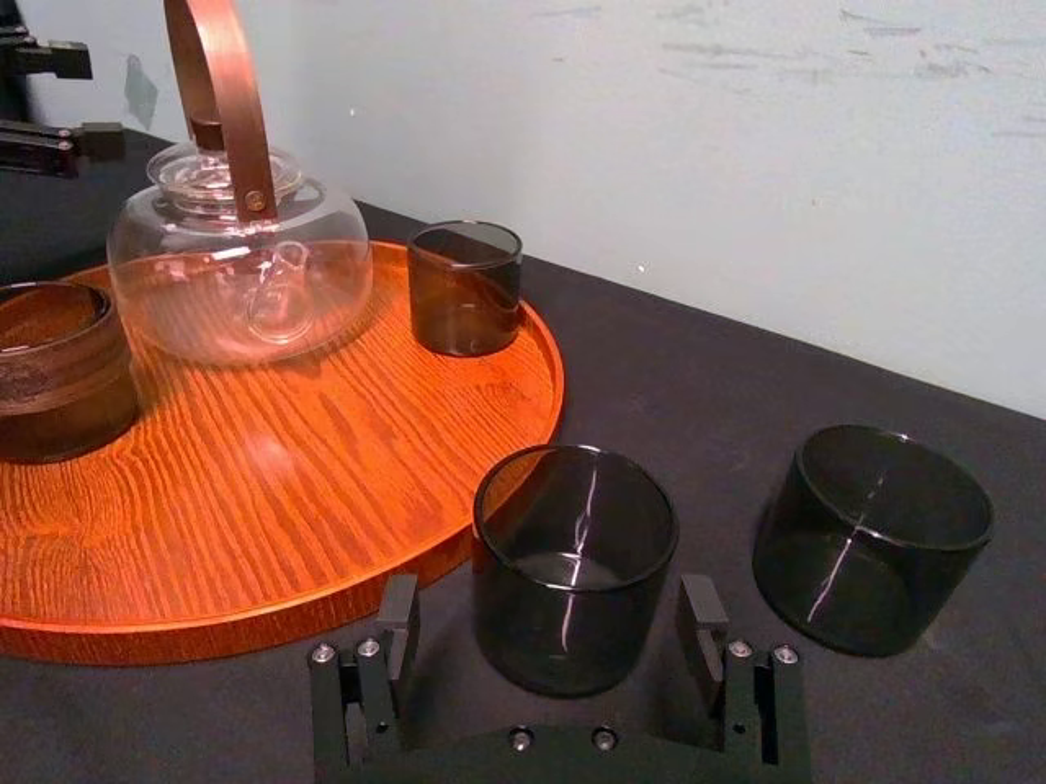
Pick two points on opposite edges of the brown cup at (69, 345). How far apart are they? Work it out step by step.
Real span ≈ 8.4 cm
Opposite edges: (69, 283), (69, 458)
Span in pixels = 458 - 283 = 175 px
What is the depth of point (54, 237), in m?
0.502
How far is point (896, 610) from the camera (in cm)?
21.4
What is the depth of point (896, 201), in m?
0.370
